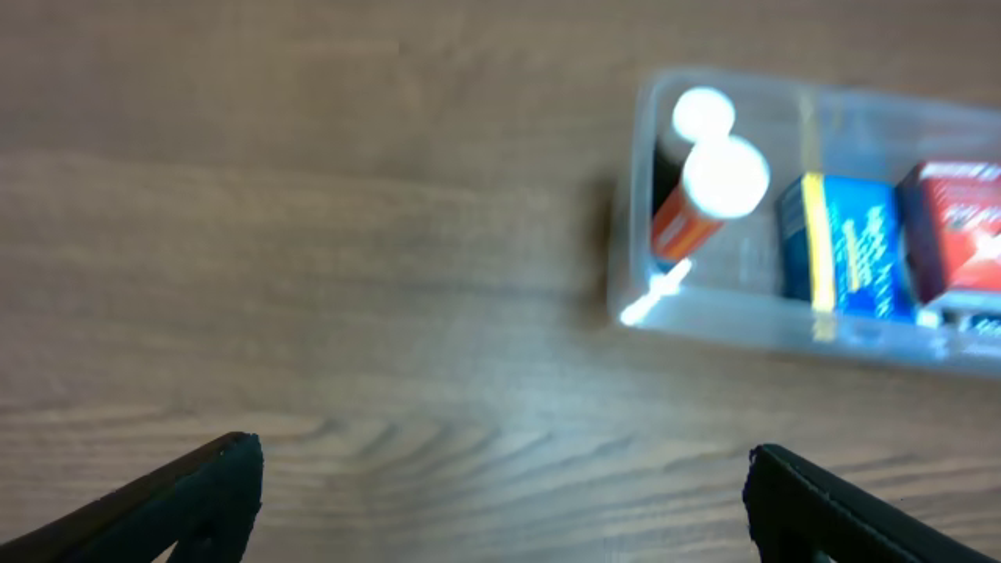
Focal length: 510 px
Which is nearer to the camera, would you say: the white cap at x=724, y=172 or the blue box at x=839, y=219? white cap
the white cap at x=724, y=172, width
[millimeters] 36
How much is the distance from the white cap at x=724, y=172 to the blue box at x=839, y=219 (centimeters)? 16.9
